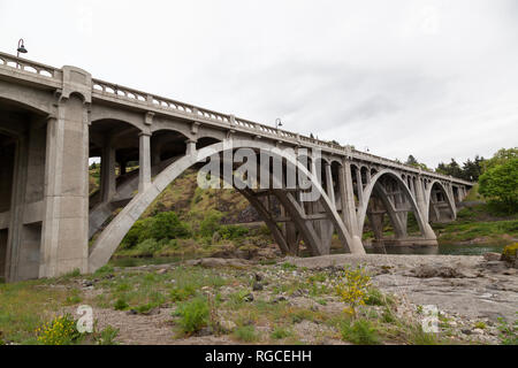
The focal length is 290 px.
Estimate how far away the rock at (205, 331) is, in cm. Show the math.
Endpoints: (198, 333), (212, 328)
Physical size ≈ 26.9 cm
Size in the image = √((212 − 198)² + (333 − 328)²) = 15 px
Distance = focal length × physical size ÷ size in the image = 290 × 26.9 ÷ 15 = 520.1 cm
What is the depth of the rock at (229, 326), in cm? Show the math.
Endpoints: (220, 326), (236, 326)
Physical size ≈ 29.9 cm
Size in the image = 236 − 220 = 16 px
Distance = focal length × physical size ÷ size in the image = 290 × 29.9 ÷ 16 = 541.9 cm
